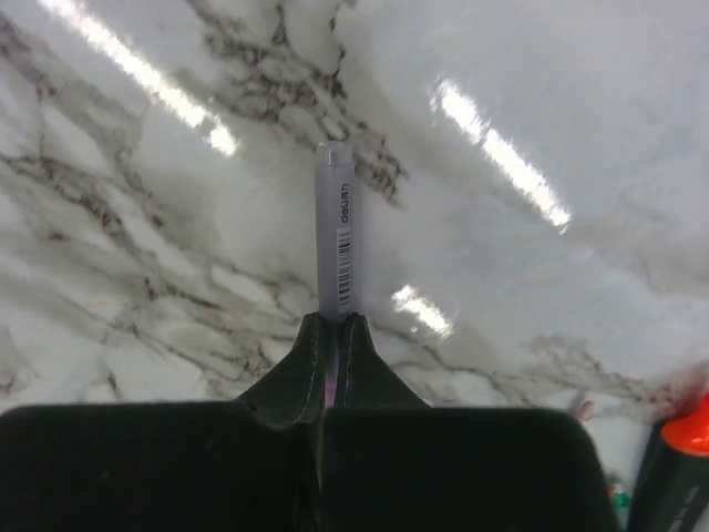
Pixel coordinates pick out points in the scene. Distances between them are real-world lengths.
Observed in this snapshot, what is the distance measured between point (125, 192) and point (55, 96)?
0.031m

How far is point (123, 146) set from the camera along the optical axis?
128mm

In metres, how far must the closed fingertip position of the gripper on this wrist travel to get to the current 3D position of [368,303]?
0.013

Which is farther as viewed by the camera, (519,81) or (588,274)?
(588,274)

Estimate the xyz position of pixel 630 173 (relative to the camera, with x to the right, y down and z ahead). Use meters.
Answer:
(0.081, -0.028, 0.127)

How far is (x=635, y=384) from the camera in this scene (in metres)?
0.165

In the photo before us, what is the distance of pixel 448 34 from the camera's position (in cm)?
11.2

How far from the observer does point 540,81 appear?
4.59 inches

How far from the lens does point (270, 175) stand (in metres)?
0.131

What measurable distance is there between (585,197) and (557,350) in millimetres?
59

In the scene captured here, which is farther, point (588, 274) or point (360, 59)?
point (588, 274)

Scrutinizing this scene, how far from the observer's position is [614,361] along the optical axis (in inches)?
6.33

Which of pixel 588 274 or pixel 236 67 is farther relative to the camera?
pixel 588 274

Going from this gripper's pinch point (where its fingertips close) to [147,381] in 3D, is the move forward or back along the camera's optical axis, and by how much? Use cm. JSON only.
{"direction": "forward", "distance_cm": 2.4}

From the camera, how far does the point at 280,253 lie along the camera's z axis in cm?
14.4

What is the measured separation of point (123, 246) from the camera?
14.4cm

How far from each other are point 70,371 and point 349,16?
0.167m

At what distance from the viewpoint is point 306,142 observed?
12.6 centimetres

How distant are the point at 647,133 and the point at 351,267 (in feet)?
0.305

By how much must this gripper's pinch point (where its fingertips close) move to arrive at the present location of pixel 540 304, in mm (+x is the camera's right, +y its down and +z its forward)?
(69, -7, 1)

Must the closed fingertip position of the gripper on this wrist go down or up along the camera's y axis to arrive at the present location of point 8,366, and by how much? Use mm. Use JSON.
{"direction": "down", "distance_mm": 19}

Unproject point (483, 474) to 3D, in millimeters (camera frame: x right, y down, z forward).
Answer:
(9, 15, 31)

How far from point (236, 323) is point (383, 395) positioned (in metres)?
0.091

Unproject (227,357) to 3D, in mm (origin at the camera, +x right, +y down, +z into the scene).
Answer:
(-50, 34, 166)

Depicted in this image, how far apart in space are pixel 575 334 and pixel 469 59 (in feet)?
0.333
